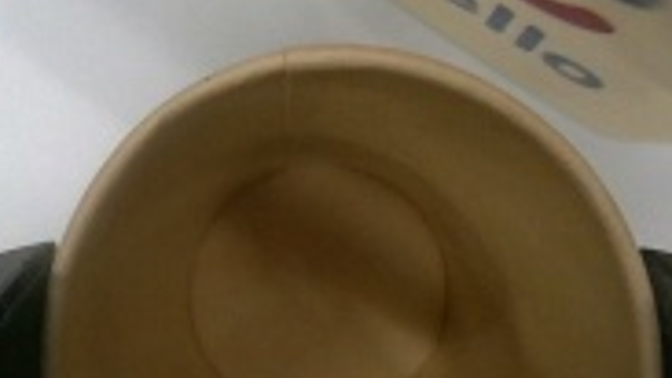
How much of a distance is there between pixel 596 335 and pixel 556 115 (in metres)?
0.16

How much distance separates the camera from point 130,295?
0.327 ft

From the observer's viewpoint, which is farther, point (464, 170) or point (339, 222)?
point (339, 222)

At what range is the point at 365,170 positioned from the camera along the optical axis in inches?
6.24

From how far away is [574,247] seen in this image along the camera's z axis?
88 millimetres

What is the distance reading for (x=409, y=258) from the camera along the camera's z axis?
163 millimetres

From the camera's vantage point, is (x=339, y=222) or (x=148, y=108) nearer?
(x=339, y=222)

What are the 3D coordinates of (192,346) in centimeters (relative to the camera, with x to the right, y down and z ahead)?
(-2.8, 3.1, 15.4)

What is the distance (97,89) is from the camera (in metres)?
0.23

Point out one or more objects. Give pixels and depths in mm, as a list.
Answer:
- brown paper cup [347,372]: 162 mm

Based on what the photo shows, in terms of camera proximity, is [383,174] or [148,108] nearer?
[383,174]

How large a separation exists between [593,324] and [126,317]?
0.182ft

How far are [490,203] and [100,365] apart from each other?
0.05 meters

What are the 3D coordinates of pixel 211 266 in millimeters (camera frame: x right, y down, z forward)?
(-26, 16, 161)

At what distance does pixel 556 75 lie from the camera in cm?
19.8

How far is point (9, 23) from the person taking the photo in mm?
226

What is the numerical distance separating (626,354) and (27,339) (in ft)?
0.20

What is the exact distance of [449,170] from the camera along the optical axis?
0.11 m
